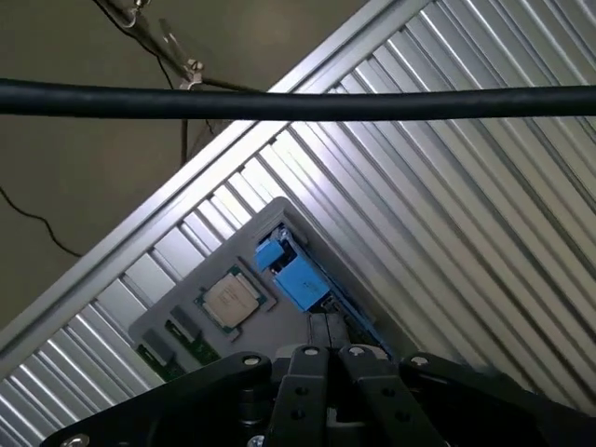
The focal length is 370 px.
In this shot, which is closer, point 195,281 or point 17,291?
point 195,281

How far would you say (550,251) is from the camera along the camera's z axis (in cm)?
36.4

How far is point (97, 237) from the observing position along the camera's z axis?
1.210 m

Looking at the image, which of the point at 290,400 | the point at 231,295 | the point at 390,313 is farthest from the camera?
the point at 390,313

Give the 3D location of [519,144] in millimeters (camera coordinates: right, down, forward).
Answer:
(216, -81, 354)

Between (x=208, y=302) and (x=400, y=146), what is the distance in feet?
0.771

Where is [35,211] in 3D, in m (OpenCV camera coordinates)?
(-0.875, -0.052, 1.211)

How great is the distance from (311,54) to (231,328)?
0.270 m

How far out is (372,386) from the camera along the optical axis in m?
0.087

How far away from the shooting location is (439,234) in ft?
1.184

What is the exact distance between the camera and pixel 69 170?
1.201m

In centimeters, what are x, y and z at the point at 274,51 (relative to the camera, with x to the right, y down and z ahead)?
(-7.7, -57.3, 118.8)

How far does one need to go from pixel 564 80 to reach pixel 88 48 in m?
1.327

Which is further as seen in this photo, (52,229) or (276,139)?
(52,229)

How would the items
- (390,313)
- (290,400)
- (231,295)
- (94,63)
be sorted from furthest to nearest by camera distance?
1. (94,63)
2. (390,313)
3. (231,295)
4. (290,400)

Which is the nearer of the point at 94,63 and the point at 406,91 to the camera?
the point at 406,91

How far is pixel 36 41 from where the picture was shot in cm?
118.0

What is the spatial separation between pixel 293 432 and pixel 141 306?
33.4cm

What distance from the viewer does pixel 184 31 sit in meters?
1.189

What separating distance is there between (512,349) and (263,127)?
0.339 meters

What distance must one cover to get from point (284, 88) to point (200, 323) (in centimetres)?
23.8

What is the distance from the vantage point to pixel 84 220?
47.55 inches

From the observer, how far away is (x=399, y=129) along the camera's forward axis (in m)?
0.352
